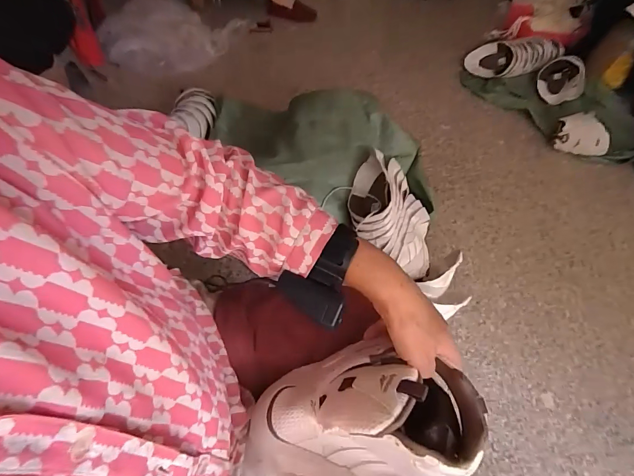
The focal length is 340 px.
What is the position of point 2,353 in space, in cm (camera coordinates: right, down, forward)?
(-14.1, 5.2, 15.2)

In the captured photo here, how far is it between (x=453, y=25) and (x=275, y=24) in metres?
0.881

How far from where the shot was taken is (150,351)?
0.782 feet

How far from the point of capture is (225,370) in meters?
0.401

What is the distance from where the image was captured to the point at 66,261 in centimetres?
18.7

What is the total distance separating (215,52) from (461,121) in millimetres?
1046

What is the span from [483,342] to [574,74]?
1275mm

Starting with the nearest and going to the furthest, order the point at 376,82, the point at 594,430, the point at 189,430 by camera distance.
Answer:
the point at 189,430 < the point at 594,430 < the point at 376,82

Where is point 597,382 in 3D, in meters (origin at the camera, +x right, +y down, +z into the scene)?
(0.725, 0.372, 0.903)

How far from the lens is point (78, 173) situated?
210mm

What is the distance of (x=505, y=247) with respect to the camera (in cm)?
108.5

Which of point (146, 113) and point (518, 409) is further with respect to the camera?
point (518, 409)

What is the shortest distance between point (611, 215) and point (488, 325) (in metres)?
0.692

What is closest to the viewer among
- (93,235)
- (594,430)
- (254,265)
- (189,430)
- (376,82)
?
(93,235)

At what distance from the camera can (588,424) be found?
84.4 centimetres

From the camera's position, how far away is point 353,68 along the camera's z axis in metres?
1.706

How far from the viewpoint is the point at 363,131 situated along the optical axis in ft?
3.095

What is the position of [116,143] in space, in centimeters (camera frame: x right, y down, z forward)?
(-14.0, -6.6, 23.6)

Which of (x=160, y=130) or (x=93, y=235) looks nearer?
(x=93, y=235)

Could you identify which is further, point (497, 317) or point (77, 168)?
point (497, 317)

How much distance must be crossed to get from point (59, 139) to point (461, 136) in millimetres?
1356

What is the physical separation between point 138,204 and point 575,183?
147.9 centimetres

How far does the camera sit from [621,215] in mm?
1217
